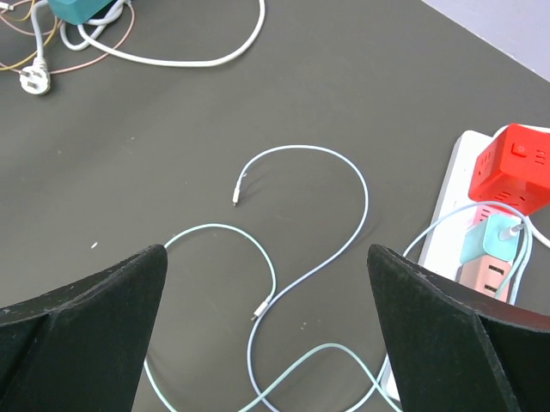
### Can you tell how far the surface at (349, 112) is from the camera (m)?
Its depth is about 0.436 m.

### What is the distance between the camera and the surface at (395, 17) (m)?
Close to 0.505 m.

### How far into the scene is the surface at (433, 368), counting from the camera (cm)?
9.1 cm, roughly.

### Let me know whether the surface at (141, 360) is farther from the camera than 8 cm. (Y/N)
Y

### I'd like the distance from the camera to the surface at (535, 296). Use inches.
Depth: 13.3 in.

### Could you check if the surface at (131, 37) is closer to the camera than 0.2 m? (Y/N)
N

